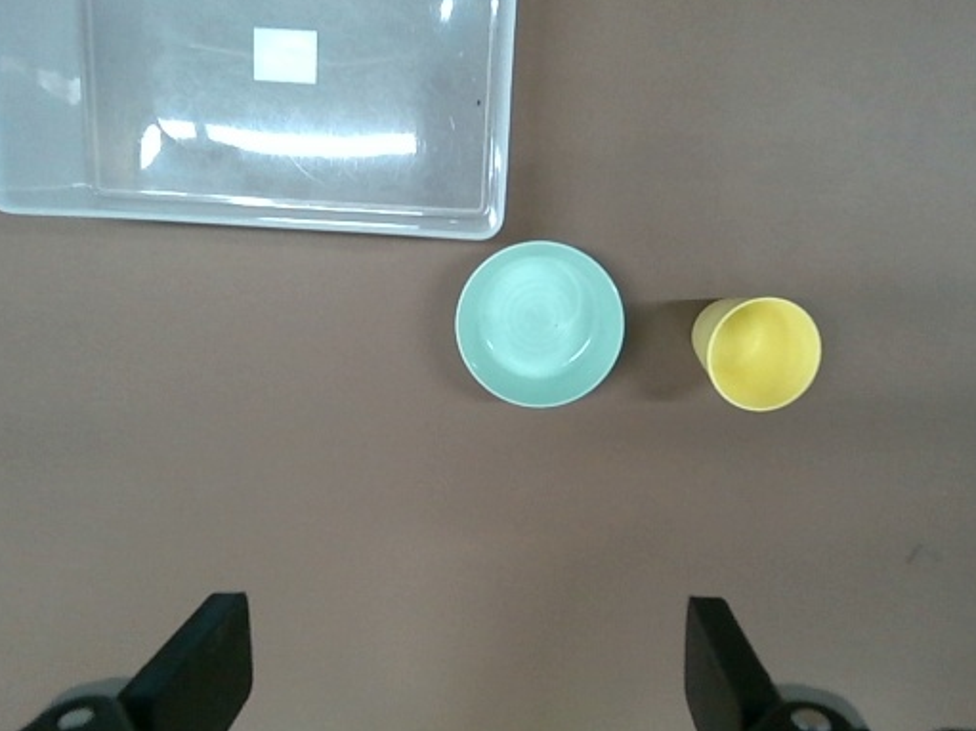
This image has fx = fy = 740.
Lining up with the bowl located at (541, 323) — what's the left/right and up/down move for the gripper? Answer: Right: 3.1 centimeters, up: 5.5 centimeters.
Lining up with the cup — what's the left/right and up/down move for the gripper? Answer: Right: 19.0 centimeters, up: 3.4 centimeters.
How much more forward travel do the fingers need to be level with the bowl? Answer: 41.2 centimeters.
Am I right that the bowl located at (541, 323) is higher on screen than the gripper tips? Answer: Yes.
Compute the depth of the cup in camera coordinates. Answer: 54.3 centimeters.
